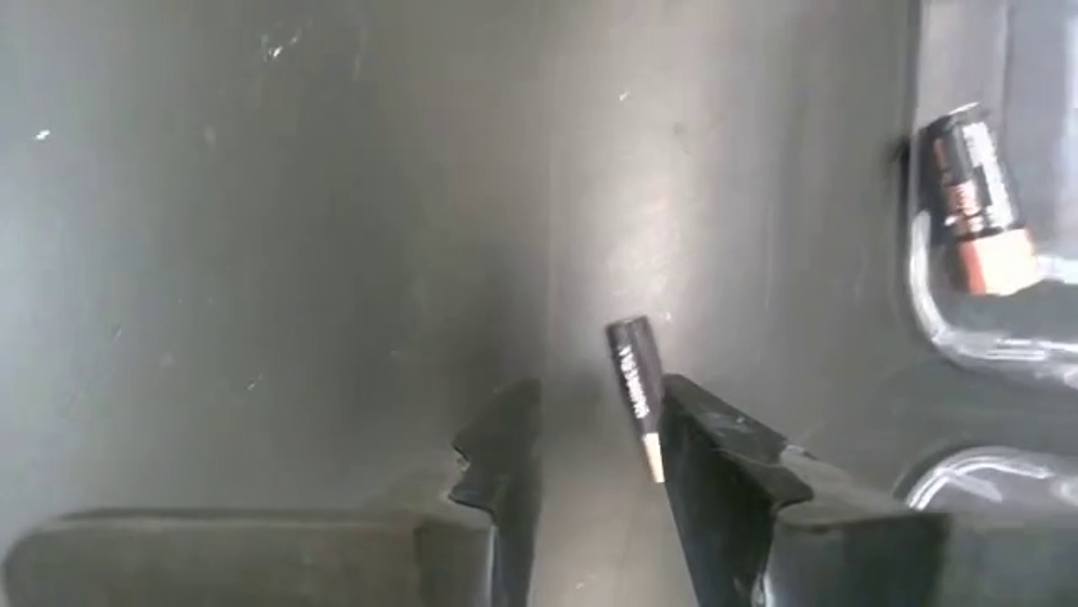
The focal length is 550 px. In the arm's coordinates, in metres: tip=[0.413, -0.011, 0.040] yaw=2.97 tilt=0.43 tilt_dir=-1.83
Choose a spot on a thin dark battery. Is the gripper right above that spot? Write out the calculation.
Thin dark battery: pixel (635, 397)
Spot straight below the gripper: (578, 384)
Error right in the picture ≈ 0.016 m
Error up in the picture ≈ -0.003 m
Picture right, in the arm's axes = (cos(yaw), sin(yaw)) = (cos(2.97), sin(2.97)) = (-0.985, 0.171)
Picture up, in the arm's axes = (-sin(yaw), cos(yaw)) = (-0.171, -0.985)
Move = error right × picture right + error up × picture up = 0.016 × (-0.985, 0.171) + (-0.003) × (-0.171, -0.985) = (-0.015, 0.006) m
Target = tip + move = (0.413, -0.011) + (-0.015, 0.006) = (0.398, -0.005) m
Length of the move = √((-0.015)² + 0.006²) = 0.016 m
Lined up (within 0.02 m)? 0.016 < 0.02, so yes
